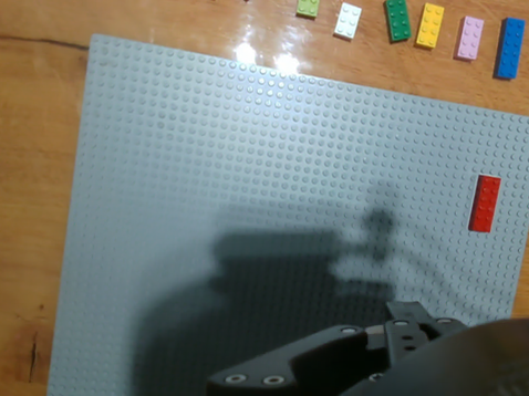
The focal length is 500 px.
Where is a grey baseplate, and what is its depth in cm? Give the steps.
Pixel: (273, 191)
Opposite edges: (70, 214), (517, 272)
Span in pixels = √((517 - 70)² + (272 - 214)²) = 451 px
Actual span ≈ 38.0 cm
Distance from the camera = focal length · actual span / span in pixels = 500 · 38.0 / 451 = 42.1 cm
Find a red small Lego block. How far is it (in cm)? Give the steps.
Pixel: (487, 184)
Opposite edges: (479, 231), (490, 176)
Span in pixels = √((490 - 479)² + (231 - 176)²) = 56 px
Actual span ≈ 4.8 cm
Distance from the camera = focal length · actual span / span in pixels = 500 · 4.8 / 56 = 42.9 cm
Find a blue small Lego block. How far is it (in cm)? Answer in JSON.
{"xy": [512, 24], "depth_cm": 41.3}
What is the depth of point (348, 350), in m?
0.13
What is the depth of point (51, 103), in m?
0.39
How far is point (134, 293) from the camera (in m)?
0.41
